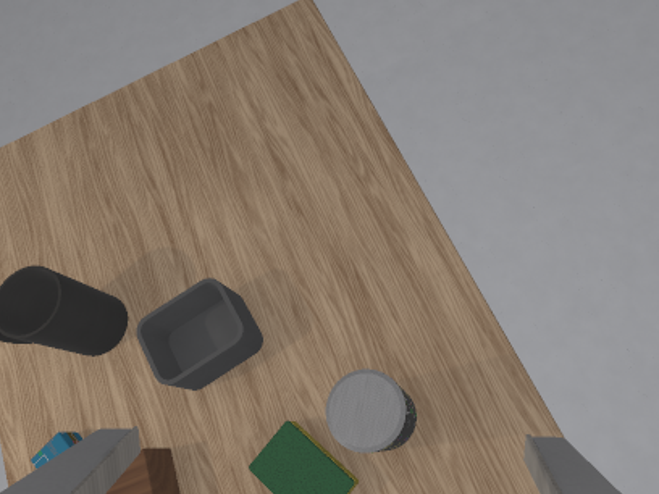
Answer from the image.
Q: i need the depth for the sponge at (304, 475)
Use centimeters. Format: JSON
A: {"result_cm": 47.7}
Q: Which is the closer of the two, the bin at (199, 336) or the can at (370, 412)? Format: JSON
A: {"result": "can"}
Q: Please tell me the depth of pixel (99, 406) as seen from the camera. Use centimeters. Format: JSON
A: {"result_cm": 58.6}
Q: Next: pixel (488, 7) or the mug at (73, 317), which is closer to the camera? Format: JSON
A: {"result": "mug at (73, 317)"}
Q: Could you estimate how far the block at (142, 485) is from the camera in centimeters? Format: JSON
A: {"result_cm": 48.9}
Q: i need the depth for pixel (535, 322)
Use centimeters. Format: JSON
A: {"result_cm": 138.8}
